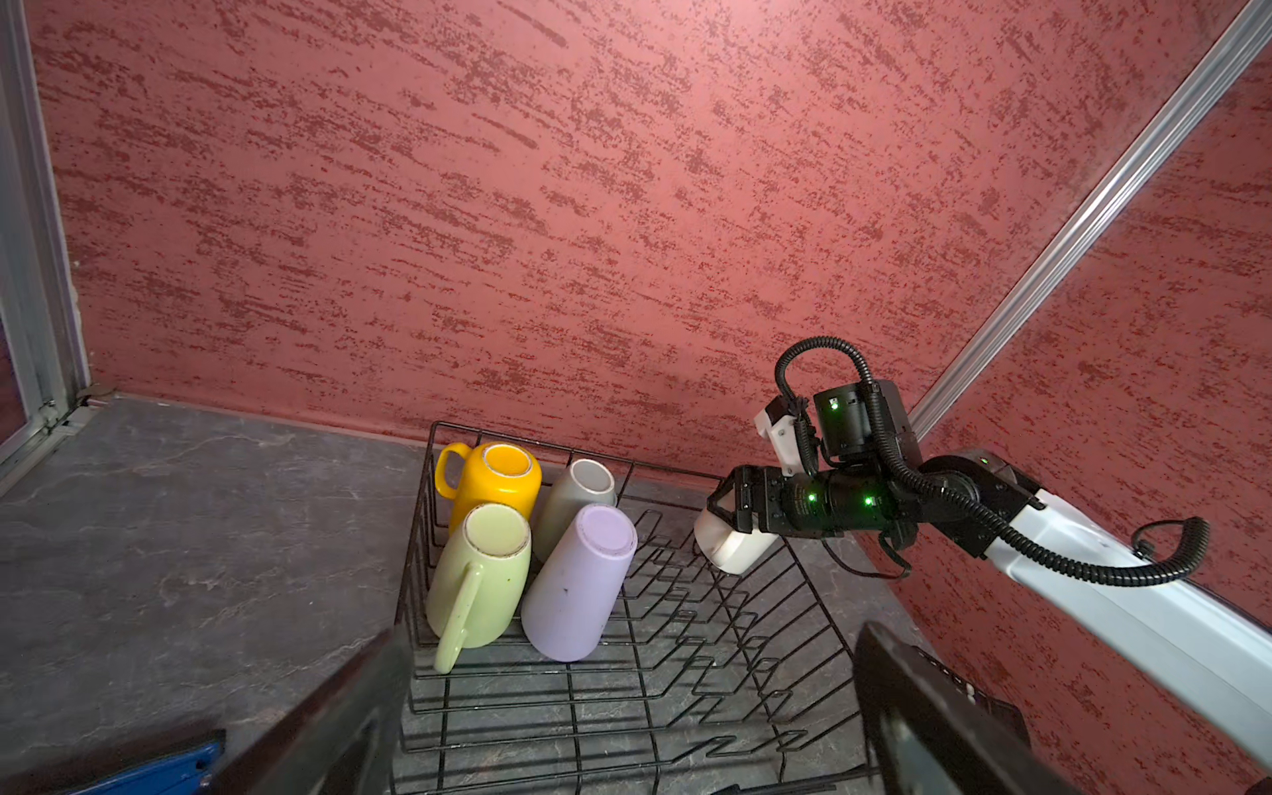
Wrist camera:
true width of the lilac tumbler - 0.072 m
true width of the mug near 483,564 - 0.075 m
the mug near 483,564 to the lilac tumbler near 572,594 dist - 0.083 m
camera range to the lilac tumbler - 0.395 m
